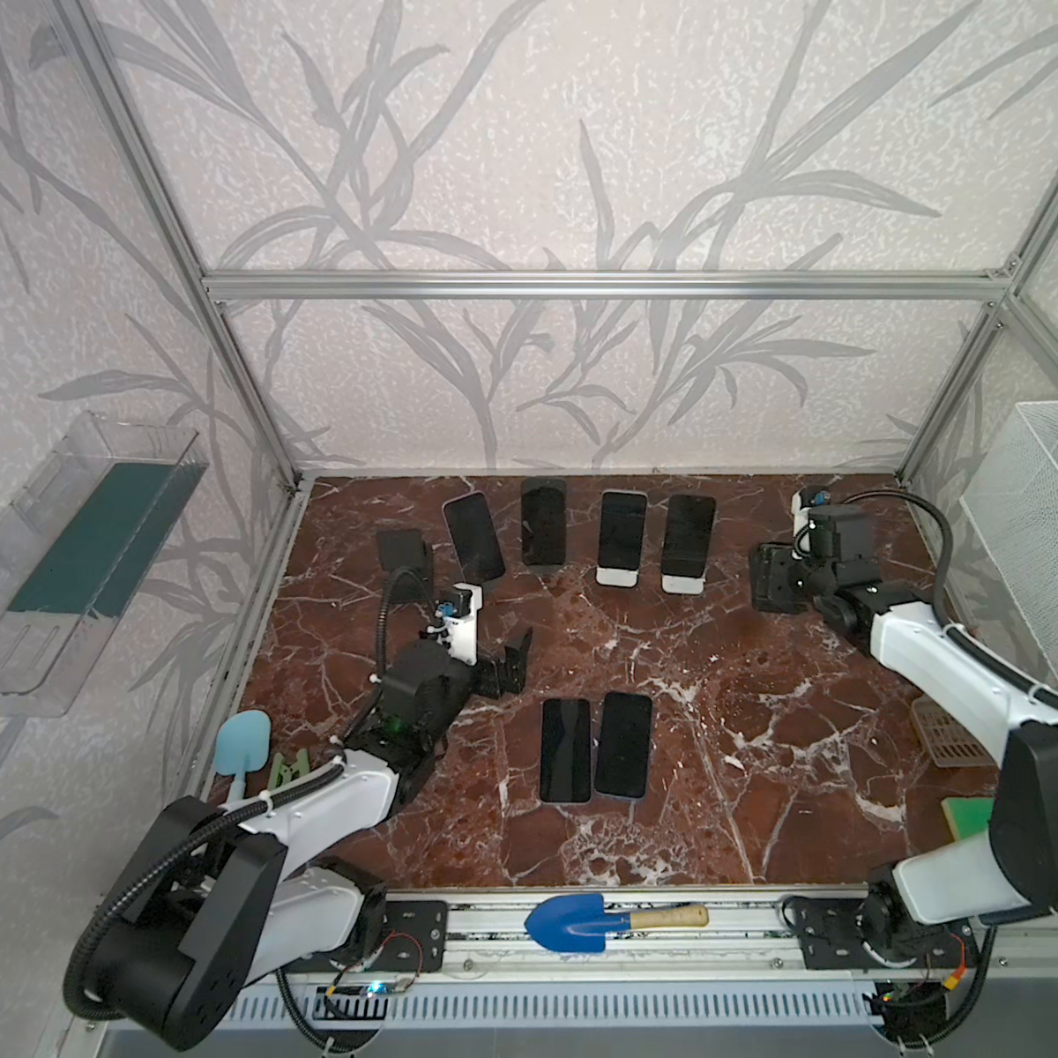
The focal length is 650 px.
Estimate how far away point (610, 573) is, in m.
1.083
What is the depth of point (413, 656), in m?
0.683
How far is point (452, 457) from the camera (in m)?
1.270
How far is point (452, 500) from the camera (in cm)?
99.4
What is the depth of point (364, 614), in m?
1.058
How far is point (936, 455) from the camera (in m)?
1.211
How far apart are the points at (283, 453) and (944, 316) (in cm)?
117.8
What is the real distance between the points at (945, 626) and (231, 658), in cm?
101.4
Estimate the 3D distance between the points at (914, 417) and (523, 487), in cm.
74.6
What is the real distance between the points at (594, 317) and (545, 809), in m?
0.740
